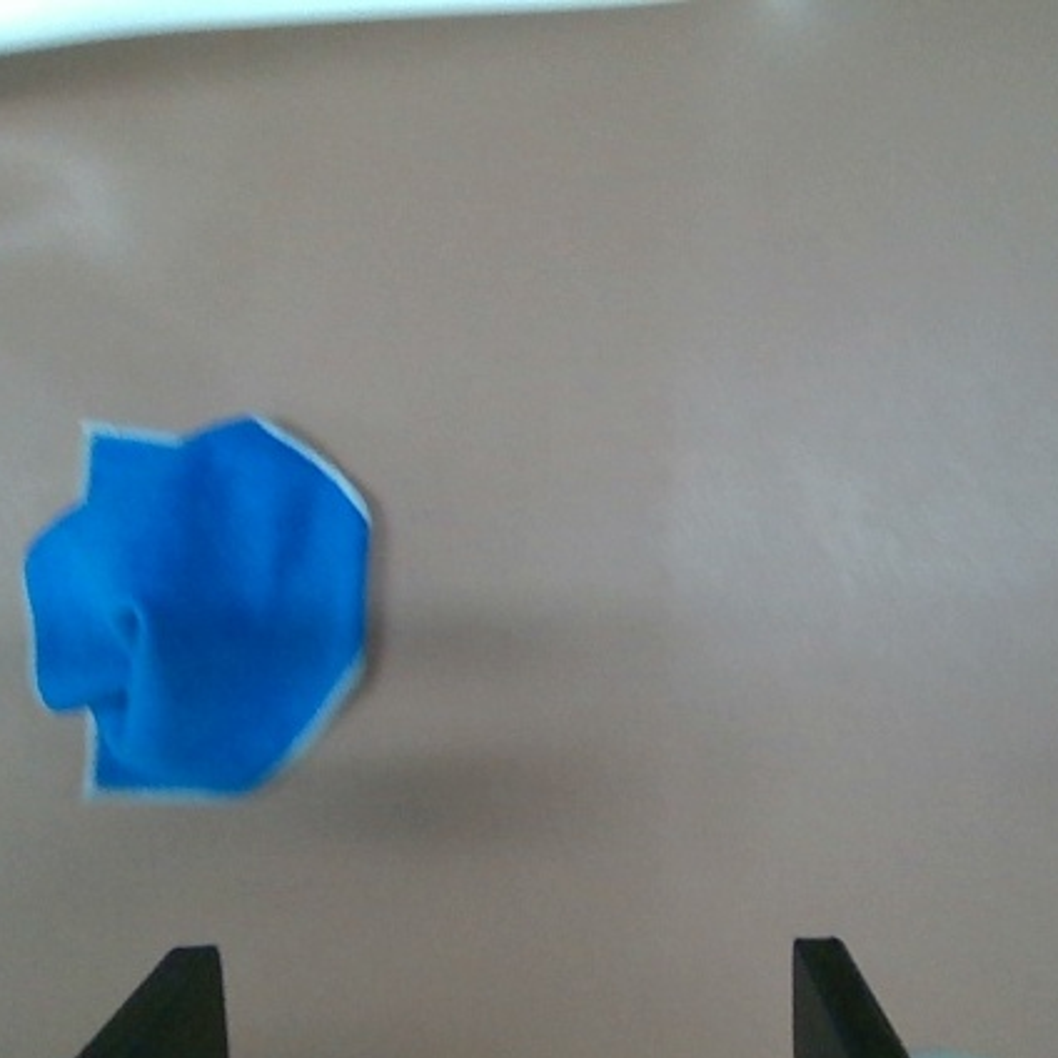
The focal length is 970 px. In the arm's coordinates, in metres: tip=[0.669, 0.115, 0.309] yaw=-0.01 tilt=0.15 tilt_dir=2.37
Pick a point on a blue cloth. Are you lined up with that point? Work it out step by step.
Blue cloth: at (198, 592)
Going straight down, the gripper lands at: (620, 716)
Error right in the image: about -0.189 m
Error up in the image: about 0.064 m
Image right, in the arm's axes = (cos(yaw), sin(yaw)) = (cos(-0.01), sin(-0.01)) = (1.000, -0.010)
Image up, in the arm's axes = (-sin(yaw), cos(yaw)) = (0.010, 1.000)
Move = error right * image right + error up * image up = -0.189 * (1.000, -0.010) + 0.064 * (0.010, 1.000) = (-0.188, 0.066) m
Goal = tip + move = (0.669, 0.115) + (-0.188, 0.066) = (0.481, 0.181) m
Length of the move = sqrt((-0.188)^2 + 0.066^2) = 0.199 m
Lined up (within 0.02 m)? 0.199 >= 0.02, so no
